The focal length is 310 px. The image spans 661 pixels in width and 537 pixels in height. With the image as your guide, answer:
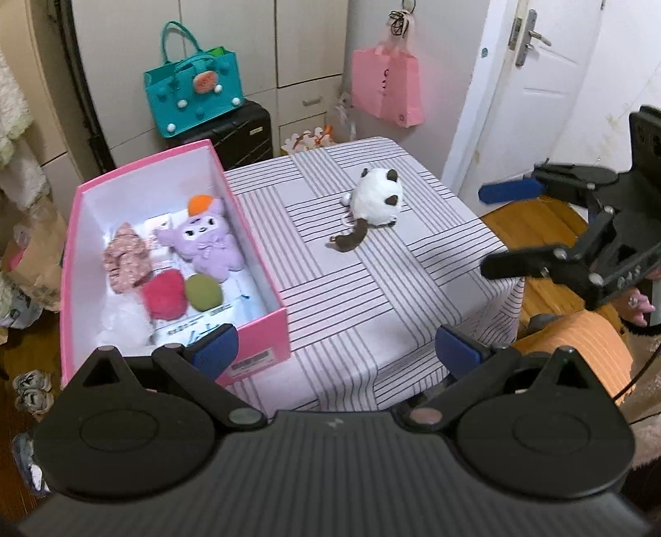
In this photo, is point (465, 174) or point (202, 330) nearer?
point (202, 330)

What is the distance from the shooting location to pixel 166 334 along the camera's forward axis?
0.963ft

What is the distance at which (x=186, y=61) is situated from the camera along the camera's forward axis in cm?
57.5

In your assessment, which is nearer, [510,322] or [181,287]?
[181,287]

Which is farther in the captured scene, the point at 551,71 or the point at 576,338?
the point at 551,71

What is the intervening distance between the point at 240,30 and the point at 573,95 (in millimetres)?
1551

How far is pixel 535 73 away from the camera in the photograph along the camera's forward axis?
0.794m

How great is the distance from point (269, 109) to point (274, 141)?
0.160m

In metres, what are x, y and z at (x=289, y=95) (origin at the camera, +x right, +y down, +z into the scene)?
(-0.181, -0.667, 1.154)

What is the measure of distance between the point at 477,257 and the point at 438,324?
0.436ft

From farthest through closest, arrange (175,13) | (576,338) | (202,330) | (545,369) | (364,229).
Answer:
1. (175,13)
2. (576,338)
3. (364,229)
4. (202,330)
5. (545,369)

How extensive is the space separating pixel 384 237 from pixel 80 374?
1.278ft

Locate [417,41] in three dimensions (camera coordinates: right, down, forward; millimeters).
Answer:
(284, -726, 832)

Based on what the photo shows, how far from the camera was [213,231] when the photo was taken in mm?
355

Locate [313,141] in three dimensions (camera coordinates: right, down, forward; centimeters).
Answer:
(-8.9, -51.7, 132.8)

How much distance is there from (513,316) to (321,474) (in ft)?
1.822

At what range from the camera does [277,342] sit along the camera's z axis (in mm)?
252

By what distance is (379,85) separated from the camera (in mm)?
1001

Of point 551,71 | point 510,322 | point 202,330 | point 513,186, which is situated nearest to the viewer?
point 513,186

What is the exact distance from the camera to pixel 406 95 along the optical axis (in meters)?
0.912

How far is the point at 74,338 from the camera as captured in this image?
0.647 ft

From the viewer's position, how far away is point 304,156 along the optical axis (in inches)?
21.01

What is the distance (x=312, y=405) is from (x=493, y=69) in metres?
1.014
